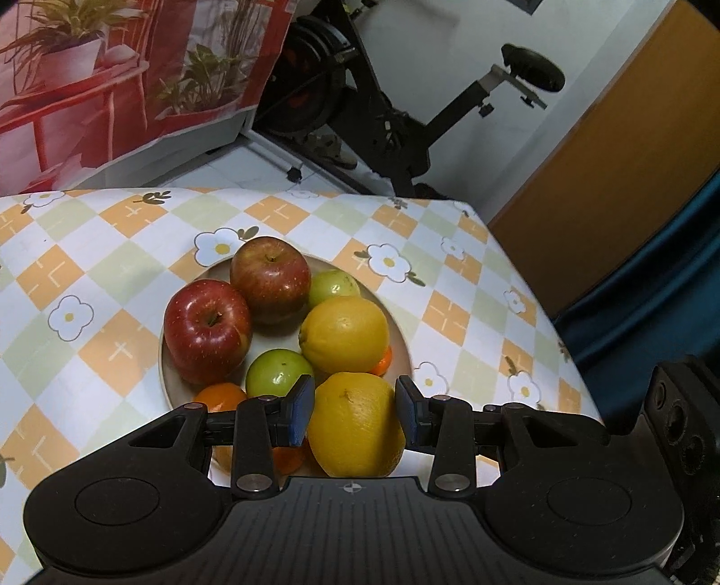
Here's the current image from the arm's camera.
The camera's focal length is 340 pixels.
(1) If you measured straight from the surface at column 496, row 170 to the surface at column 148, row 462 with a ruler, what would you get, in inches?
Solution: 56.0
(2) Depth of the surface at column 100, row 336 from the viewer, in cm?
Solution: 20.5
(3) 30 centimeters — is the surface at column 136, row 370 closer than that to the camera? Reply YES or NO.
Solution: YES
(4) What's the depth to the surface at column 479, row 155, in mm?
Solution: 1189
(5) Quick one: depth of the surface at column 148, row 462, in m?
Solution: 0.060
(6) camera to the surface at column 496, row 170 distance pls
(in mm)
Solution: 1201
